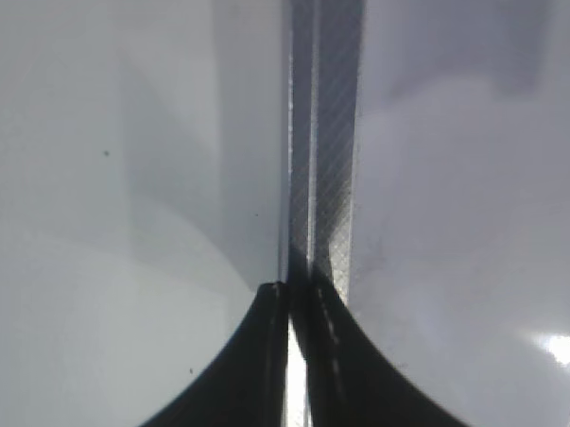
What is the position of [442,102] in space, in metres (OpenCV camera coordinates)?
(0.035, -0.025, 0.103)

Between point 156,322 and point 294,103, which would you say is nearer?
point 294,103

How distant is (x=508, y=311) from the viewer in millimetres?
126

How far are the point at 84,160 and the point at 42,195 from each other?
0.042ft

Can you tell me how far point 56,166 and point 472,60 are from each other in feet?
0.315

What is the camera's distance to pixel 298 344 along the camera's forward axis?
0.124 meters

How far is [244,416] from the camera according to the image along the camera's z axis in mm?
66

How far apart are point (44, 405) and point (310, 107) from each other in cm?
11.1

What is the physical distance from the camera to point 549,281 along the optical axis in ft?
0.408

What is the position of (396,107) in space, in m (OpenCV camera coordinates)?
(0.025, -0.024, 0.103)

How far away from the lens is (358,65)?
0.324 feet

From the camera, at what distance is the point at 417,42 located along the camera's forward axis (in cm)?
9.8

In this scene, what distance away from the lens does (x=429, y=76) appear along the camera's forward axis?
10.1 cm

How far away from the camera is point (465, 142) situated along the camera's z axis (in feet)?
0.353

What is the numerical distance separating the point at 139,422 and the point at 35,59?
10.4cm

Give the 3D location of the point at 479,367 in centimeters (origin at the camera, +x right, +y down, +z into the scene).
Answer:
(5.5, 4.3, 13.4)

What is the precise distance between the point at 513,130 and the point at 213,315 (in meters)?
0.089

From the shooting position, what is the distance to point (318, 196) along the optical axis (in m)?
0.109

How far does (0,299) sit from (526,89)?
0.448 feet

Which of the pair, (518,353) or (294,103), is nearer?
(294,103)

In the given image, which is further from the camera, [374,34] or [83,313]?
[83,313]
